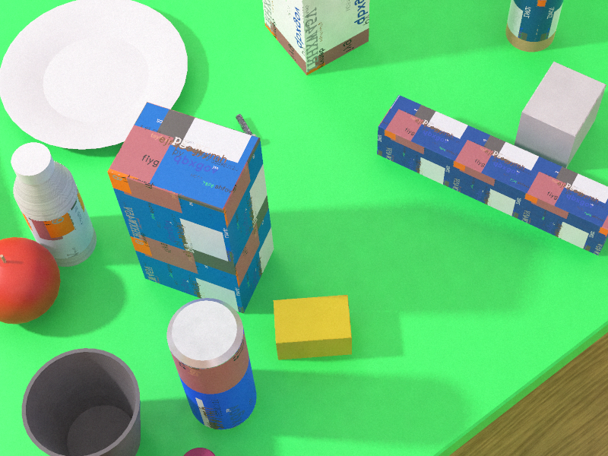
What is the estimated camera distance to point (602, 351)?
1730mm

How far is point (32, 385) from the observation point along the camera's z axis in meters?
0.813

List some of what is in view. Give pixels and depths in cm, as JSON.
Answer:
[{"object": "box", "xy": [194, 204], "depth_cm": 78.6}]

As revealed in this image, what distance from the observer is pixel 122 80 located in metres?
1.041

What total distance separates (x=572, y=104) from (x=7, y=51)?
517 mm

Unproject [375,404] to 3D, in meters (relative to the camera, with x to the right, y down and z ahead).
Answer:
(0.056, 0.139, 0.882)

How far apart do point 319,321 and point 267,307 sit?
63 millimetres

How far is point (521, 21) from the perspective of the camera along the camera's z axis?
1.015 meters

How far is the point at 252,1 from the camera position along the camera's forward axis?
1.087 m

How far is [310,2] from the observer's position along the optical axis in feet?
3.142

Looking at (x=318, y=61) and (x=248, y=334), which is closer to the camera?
(x=248, y=334)

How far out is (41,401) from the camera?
0.829 meters

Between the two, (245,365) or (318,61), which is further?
(318,61)

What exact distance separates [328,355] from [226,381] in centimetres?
13.4

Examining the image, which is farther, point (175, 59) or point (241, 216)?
point (175, 59)

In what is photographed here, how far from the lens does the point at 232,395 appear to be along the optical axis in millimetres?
818

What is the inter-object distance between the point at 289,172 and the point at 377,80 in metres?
0.127

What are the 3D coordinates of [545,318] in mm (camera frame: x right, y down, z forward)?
(196, 74, 912)
